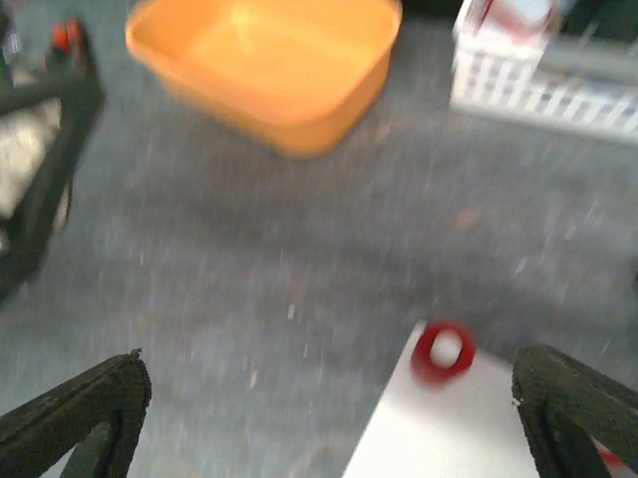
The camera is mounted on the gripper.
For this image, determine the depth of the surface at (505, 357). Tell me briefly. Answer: It's about 261 mm away.
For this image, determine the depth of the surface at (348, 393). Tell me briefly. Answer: It's about 263 mm away.
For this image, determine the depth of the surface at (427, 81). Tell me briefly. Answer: It's about 373 mm away.
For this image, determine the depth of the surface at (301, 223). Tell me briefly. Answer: It's about 325 mm away.
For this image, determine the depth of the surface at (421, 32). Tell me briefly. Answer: It's about 402 mm away.
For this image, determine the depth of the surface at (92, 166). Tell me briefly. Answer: It's about 383 mm away.
